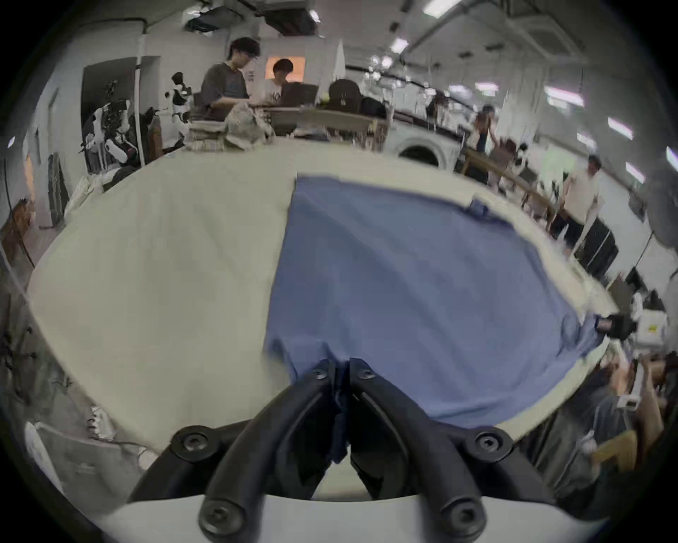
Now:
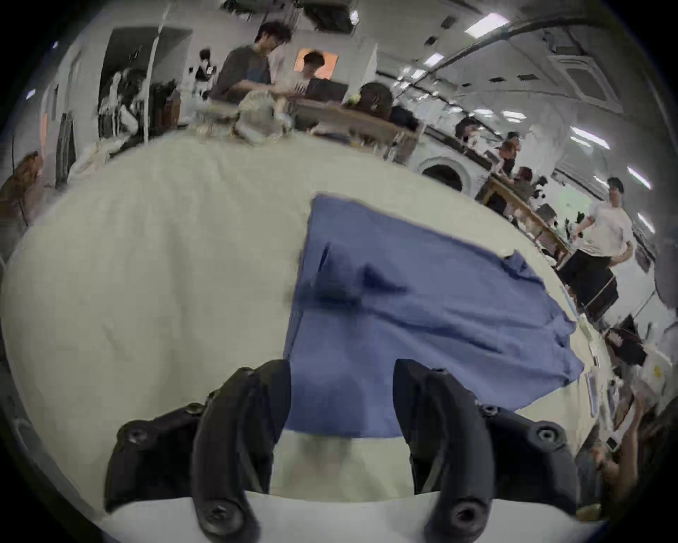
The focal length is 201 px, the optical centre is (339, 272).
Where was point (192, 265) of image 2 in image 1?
[219, 219]
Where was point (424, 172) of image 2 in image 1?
[400, 155]
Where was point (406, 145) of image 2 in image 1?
[380, 133]
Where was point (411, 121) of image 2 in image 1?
[380, 109]
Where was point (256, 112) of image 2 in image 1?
[241, 123]
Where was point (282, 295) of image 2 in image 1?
[279, 225]
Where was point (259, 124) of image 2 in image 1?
[245, 133]
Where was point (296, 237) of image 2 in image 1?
[286, 199]
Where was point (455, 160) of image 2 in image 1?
[427, 139]
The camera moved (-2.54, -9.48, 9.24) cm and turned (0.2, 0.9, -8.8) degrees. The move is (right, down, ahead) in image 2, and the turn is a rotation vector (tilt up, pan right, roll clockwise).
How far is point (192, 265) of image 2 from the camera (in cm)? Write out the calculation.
Match in image 1: (219, 219)
Lens distortion: too large to triangulate
Depth ≈ 15.8 cm
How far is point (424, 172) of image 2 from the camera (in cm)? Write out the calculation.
Match in image 1: (400, 155)
Lens distortion: too large to triangulate
Depth ≈ 118.4 cm
